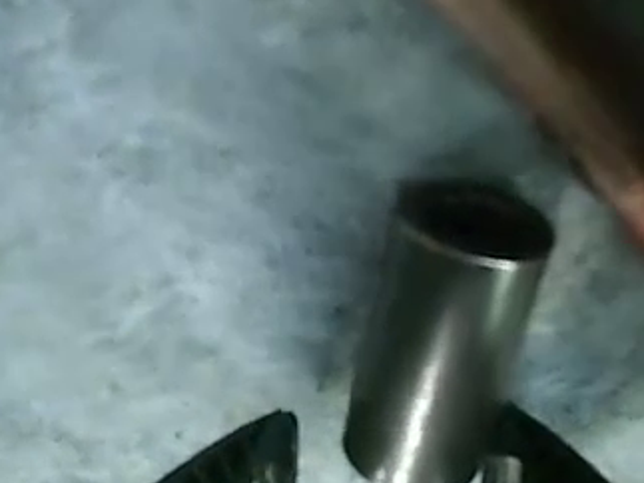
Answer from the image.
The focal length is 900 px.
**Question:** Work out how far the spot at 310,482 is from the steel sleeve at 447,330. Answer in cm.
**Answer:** 4.4 cm.

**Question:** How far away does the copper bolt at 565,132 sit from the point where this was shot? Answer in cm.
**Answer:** 8.7 cm.

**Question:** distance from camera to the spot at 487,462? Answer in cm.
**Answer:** 10.6 cm.

